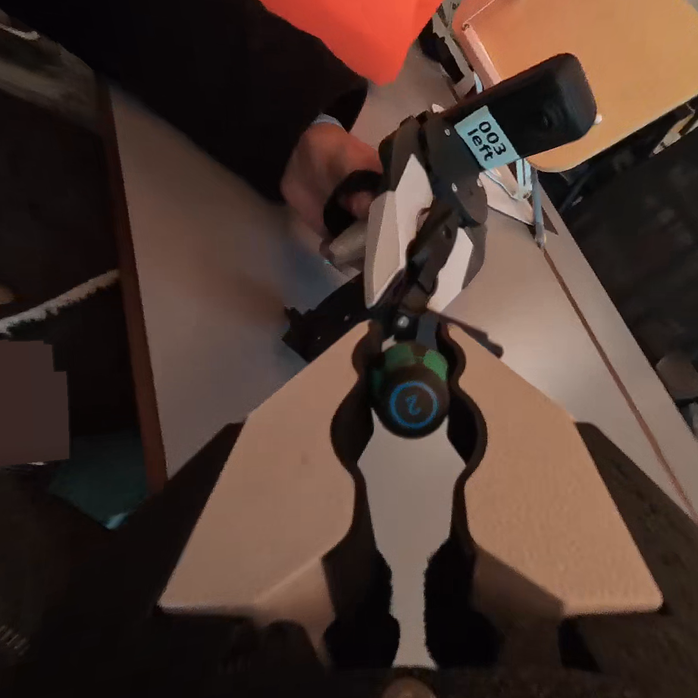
The green-and-black screwdriver handle located at <410, 395> is at a depth of 104 millimeters.
Pixel <453, 643> is at a depth of 255 millimeters.
Pixel <86, 30> is at a depth of 362 millimeters.
Pixel <292, 532> is at a depth of 73 millimeters.
